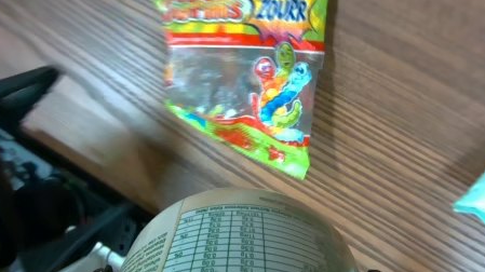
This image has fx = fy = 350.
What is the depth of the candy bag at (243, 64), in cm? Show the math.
True size ≈ 11.3 cm
Edge pixels: (169, 57), (317, 72)
Size in pixels = sqrt((317 - 169)^2 + (72 - 57)^2) = 149 px
Depth = focal length * true size / size in pixels = 350 * 11.3 / 149 = 26.5 cm
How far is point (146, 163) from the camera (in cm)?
40.2
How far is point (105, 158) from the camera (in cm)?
42.3
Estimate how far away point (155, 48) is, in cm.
34.0
